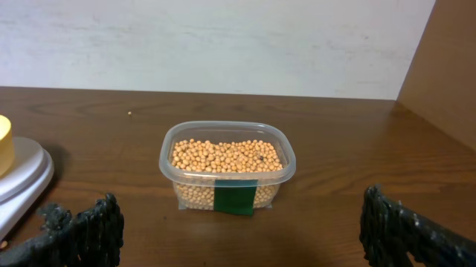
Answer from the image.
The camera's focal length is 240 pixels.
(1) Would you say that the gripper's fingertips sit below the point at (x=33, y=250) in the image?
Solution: no
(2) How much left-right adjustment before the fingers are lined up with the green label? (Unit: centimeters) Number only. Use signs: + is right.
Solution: -0.3
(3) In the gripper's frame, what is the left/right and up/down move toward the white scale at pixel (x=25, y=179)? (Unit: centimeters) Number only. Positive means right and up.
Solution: (-24.0, -9.1)
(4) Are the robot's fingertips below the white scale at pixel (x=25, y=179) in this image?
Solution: yes
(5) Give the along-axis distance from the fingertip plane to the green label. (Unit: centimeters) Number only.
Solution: 14.3
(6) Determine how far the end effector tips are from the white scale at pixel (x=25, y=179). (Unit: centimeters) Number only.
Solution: 29.8
